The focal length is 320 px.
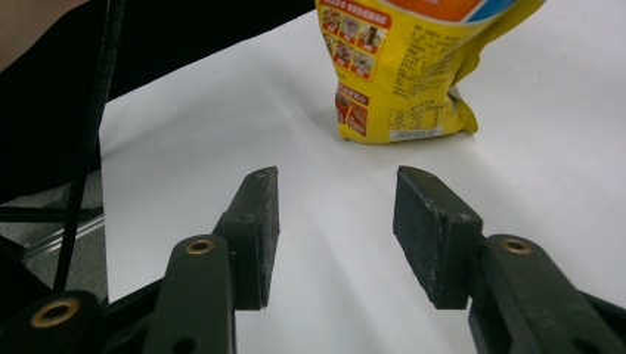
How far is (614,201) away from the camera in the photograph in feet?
0.556

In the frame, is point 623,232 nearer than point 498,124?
Yes

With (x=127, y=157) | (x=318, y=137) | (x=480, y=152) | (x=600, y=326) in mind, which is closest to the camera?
(x=600, y=326)

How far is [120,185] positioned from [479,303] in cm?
28.6

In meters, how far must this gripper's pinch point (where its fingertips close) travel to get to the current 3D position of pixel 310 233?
0.093

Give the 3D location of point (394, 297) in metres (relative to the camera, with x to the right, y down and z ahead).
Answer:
(0.043, 0.062, 0.165)

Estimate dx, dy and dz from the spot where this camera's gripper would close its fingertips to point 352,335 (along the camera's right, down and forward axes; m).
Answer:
(0.011, 0.070, 0.046)

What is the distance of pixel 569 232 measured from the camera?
165 millimetres

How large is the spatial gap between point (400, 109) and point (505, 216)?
8.4 cm

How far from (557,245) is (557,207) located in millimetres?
24

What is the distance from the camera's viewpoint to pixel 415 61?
0.165m

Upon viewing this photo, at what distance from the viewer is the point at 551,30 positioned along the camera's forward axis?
0.890 feet

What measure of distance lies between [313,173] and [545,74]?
190 mm

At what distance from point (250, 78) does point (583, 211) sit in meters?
0.290

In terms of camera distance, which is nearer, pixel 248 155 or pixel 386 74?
pixel 386 74

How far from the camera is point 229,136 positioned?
28.0 centimetres

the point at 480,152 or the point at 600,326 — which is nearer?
the point at 600,326

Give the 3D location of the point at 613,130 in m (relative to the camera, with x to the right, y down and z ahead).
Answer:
(0.186, -0.029, 0.197)

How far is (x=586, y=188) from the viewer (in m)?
0.177

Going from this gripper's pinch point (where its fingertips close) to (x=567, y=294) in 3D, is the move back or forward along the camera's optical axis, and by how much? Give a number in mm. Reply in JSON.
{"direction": "back", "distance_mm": 55}

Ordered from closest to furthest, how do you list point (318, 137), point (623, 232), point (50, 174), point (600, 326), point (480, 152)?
point (600, 326) → point (623, 232) → point (480, 152) → point (318, 137) → point (50, 174)

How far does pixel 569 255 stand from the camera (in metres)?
0.158

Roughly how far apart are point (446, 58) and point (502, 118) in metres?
0.088

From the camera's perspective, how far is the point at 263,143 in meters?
0.264

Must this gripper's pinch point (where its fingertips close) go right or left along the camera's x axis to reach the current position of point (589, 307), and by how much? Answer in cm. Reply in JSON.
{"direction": "right", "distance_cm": 3.9}

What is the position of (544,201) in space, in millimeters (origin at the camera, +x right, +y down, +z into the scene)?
(130, 13, 178)

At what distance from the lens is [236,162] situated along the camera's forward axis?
0.257 metres
